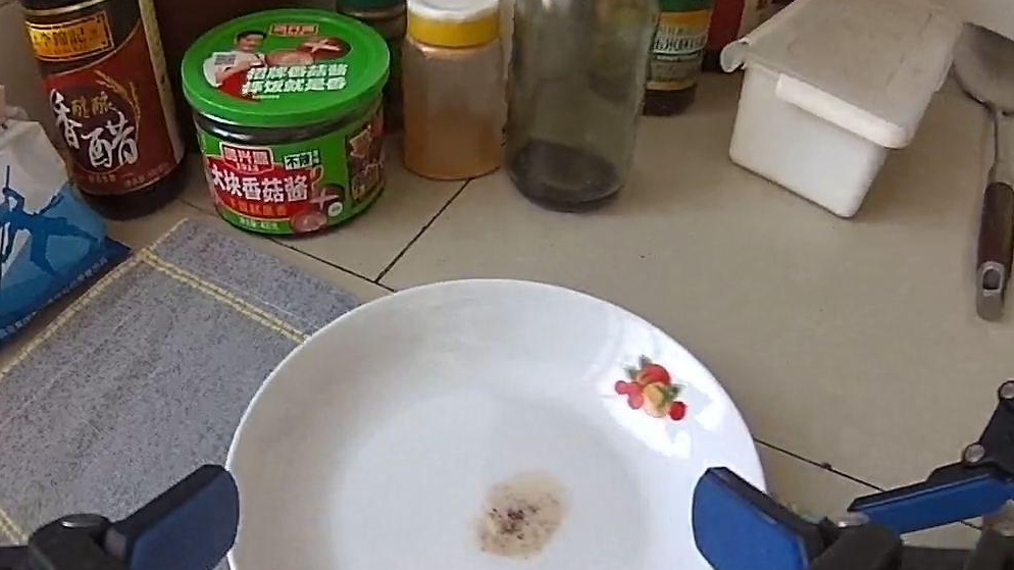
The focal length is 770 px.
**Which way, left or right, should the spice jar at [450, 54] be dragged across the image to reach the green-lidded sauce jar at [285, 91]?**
Left.

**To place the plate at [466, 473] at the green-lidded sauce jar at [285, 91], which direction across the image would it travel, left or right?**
Left.

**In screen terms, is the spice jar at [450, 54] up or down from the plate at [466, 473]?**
Up.

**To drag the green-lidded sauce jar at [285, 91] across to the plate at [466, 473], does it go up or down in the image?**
Down.

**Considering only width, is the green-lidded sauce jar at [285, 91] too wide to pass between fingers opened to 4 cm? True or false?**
True.

